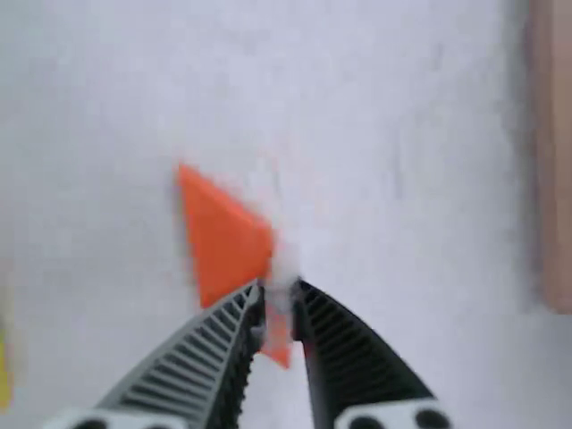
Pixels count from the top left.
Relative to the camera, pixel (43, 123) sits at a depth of 12 cm.
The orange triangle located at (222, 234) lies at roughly 12 cm from the camera.
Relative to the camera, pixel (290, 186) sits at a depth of 12 cm.
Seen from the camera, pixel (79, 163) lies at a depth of 12 cm.
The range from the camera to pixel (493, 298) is 13 cm.
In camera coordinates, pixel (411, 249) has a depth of 13 cm.
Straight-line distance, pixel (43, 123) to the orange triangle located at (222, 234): 6 cm.
